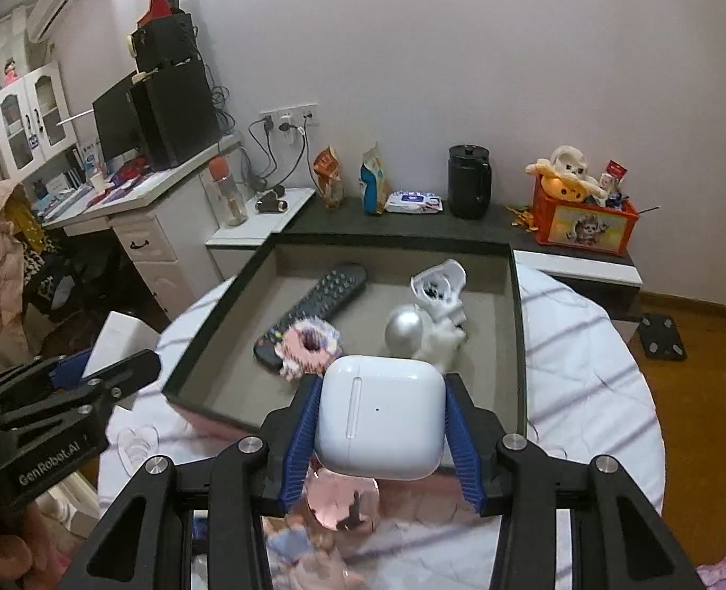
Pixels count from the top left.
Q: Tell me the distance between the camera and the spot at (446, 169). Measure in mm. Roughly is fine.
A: ~1063 mm
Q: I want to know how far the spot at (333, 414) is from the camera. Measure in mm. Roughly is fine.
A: ~98 mm
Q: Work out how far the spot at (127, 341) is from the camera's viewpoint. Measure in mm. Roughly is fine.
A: ~141 mm
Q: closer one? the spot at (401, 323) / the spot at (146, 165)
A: the spot at (401, 323)
